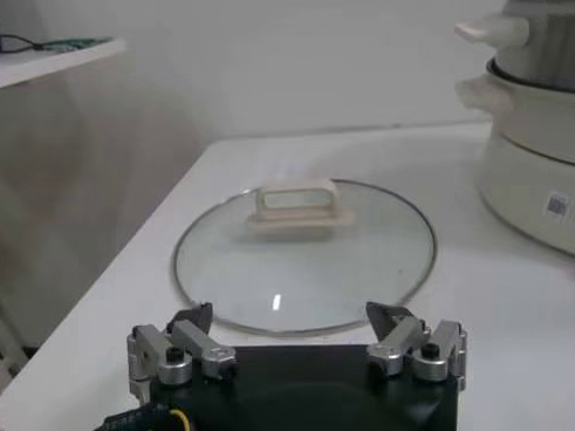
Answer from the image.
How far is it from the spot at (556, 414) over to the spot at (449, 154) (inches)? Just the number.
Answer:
16.4
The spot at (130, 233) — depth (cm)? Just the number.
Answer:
93.8
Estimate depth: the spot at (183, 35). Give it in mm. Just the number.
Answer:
692
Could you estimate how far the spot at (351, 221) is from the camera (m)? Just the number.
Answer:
0.409
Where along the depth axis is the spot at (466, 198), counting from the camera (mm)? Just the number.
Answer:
478
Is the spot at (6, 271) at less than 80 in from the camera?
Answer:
Yes
